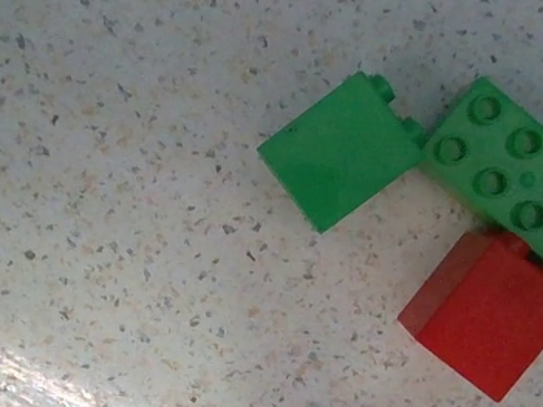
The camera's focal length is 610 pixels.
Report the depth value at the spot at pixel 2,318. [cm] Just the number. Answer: 21.1
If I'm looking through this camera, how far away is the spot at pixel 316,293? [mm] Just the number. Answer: 209
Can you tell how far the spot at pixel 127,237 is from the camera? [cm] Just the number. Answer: 21.0
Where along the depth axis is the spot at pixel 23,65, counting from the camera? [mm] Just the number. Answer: 211
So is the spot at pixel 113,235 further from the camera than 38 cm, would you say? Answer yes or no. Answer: No
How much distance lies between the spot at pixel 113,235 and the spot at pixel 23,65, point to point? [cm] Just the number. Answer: 6.7
